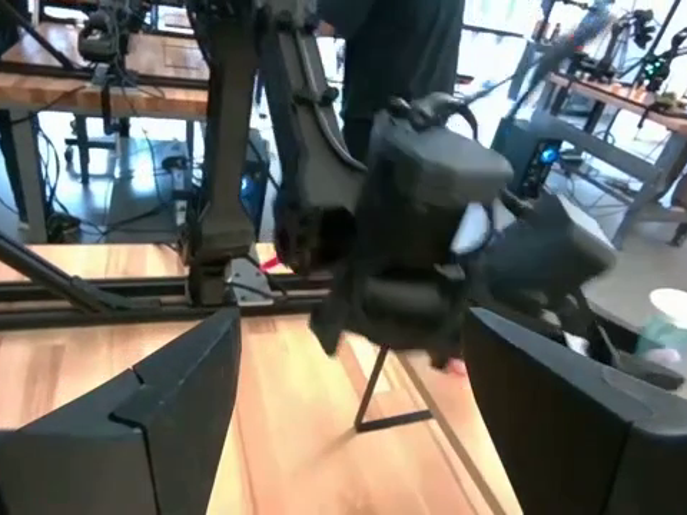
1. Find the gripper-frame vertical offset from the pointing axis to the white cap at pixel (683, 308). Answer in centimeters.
6.6 down
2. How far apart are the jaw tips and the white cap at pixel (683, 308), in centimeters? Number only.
24.9
